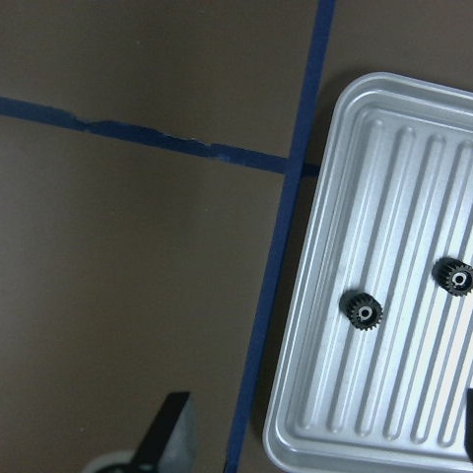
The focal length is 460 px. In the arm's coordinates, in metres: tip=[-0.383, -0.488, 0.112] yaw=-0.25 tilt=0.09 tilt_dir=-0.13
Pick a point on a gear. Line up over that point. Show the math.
Gear: at (455, 276)
Where the gripper would land: (293, 308)
Gap right in the picture ≈ 0.103 m
Gap up in the picture ≈ 0.018 m
Picture right, in the arm's axes = (cos(yaw), sin(yaw)) = (cos(-0.25), sin(-0.25)) = (0.969, -0.247)
Picture up, in the arm's axes = (-sin(yaw), cos(yaw)) = (0.247, 0.969)
Move = gap right × picture right + gap up × picture up = 0.103 × (0.969, -0.247) + 0.018 × (0.247, 0.969) = (0.104, -0.008) m
Target = tip + move = (-0.383, -0.488) + (0.104, -0.008) = (-0.279, -0.496) m
Length of the move = √(0.104² + (-0.008)²) = 0.104 m
Lined up already (within 0.02 m)? 0.104 ≥ 0.02, so no
